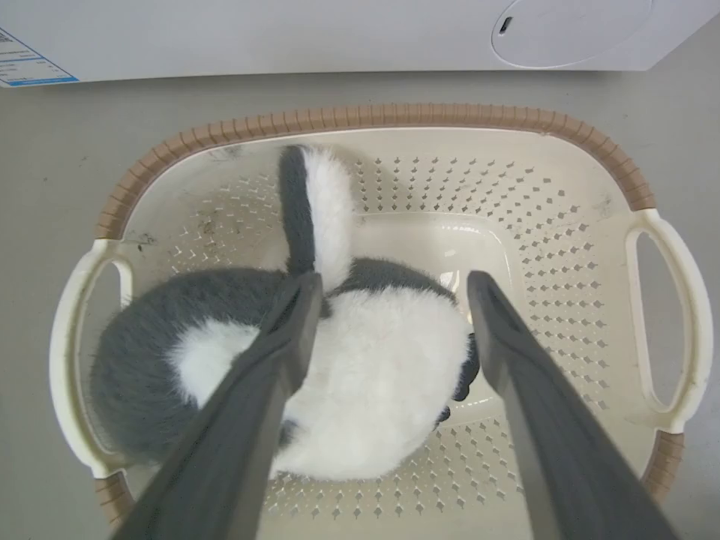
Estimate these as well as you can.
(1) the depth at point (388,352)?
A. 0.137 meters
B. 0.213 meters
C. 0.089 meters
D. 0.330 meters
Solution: B.
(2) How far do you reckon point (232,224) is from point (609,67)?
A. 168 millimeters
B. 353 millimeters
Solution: B.
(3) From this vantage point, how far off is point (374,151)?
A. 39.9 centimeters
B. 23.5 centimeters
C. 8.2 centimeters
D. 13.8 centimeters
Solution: B.
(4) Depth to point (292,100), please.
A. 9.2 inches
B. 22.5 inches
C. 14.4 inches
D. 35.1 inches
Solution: C.
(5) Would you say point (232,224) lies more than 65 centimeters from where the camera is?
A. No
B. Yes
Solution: A.
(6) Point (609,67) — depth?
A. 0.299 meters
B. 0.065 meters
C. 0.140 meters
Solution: A.
